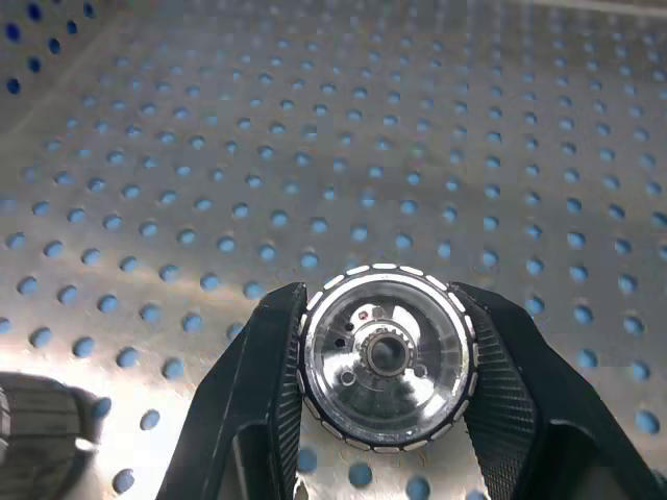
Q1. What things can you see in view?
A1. Round metallic part, black gripper fingers, perforated metal surface, dark object at the left edge

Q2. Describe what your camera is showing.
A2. Two black gripper fingers hold a shiny round metallic part with a hole in its center above a metal surface full of small round holes, with part of a dark object at the left edge.

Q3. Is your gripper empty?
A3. No, it's holding something.

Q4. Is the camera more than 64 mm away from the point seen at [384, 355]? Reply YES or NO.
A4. YES.

